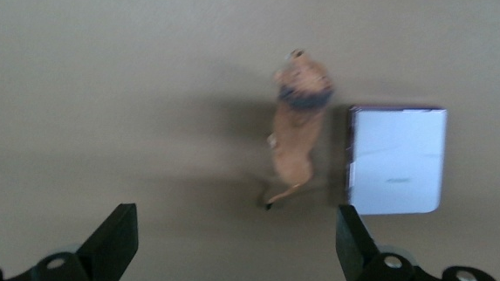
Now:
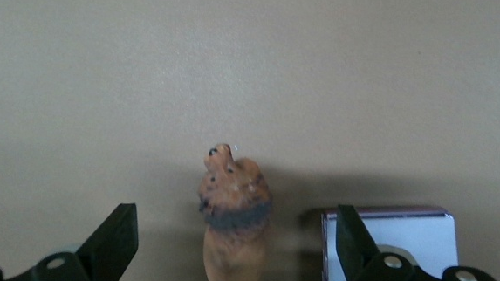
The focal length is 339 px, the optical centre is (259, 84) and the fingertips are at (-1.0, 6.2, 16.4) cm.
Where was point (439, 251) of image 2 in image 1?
[428, 135]
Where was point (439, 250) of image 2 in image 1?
[428, 135]
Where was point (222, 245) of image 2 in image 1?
[297, 121]
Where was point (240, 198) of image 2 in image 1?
[320, 86]
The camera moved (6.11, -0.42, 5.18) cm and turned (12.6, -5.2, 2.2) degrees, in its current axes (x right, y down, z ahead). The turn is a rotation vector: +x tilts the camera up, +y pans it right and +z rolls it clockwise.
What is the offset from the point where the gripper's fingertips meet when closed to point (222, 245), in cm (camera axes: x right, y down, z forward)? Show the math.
Match in image 1: (297, 121)
Lens distortion: small
With the camera's turn undone = (297, 121) rotated by (-12.6, 5.2, -2.2) degrees = (334, 199)
Disparity in x = 334 - 222 = 112 px
Pixels from centre = 334 - 259 = 75 px
Depth = (focal length × move right - pixels from centre × move ahead) / disparity = (339 × 6.11 - 75 × 5.18) / 112 = (2071.29 - 388.5) / 112 = 1682.79 / 112 = 15.0 cm
Right of the camera = (x - centre x) × depth / focal length = (222 - 259) × 15.0 / 339 = -1.6 cm
Down from the camera = (y - centre y) × depth / focal length = (245 - 84) × 15.0 / 339 = 7.1 cm
Offset = (right, down, depth) - fingertips = (-1.6, 7.1, 15.0) - (-1.0, 6.2, 16.4) = (-0.6, 0.9, -1.4) cm
Between the fingers? yes
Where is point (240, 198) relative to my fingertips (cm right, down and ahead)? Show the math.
Match in image 1: (320, 86)
Lens distortion: small
With the camera's turn undone = (320, 86) rotated by (-12.6, 5.2, -2.2) degrees = (356, 160)
Disparity in x = 356 - 240 = 116 px
Pixels from centre = 356 - 259 = 97 px
Depth = (focal length × move right - pixels from centre × move ahead) / disparity = (339 × 6.11 - 97 × 5.18) / 116 = (2071.29 - 502.46) / 116 = 1568.83 / 116 = 13.5 cm
Right of the camera = (x - centre x) × depth / focal length = (240 - 259) × 13.5 / 339 = -0.8 cm
Down from the camera = (y - centre y) × depth / focal length = (198 - 84) × 13.5 / 339 = 4.5 cm
Offset = (right, down, depth) - fingertips = (-0.8, 4.5, 13.5) - (-1.0, 6.2, 16.4) = (0.2, -1.7, -2.9) cm
Between the fingers? no
